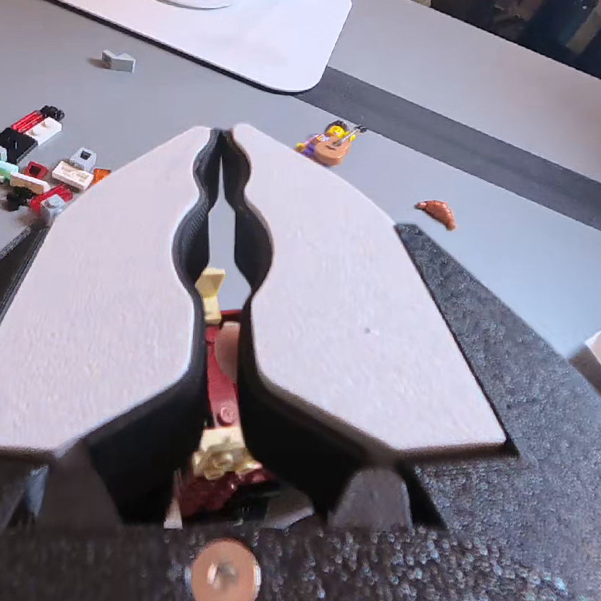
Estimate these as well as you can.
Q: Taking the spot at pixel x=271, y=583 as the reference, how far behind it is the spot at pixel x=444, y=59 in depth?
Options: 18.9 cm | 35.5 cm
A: 35.5 cm
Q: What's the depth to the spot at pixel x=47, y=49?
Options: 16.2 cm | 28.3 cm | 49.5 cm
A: 28.3 cm
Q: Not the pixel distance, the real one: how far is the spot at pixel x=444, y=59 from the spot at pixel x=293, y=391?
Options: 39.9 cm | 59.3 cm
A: 39.9 cm
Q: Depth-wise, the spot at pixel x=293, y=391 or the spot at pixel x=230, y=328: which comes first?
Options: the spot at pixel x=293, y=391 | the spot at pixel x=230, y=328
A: the spot at pixel x=293, y=391
